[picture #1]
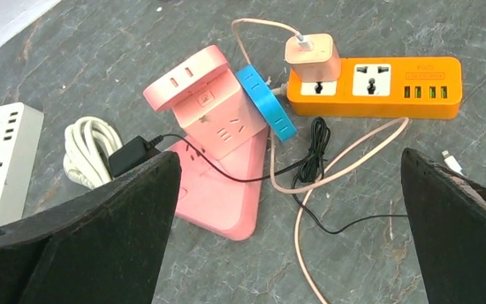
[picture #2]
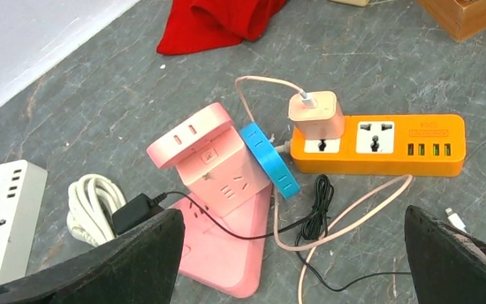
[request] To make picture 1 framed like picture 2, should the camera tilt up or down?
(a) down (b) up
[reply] b
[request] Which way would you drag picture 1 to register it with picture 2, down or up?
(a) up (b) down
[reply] b
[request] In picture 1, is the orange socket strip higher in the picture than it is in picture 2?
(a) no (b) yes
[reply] b
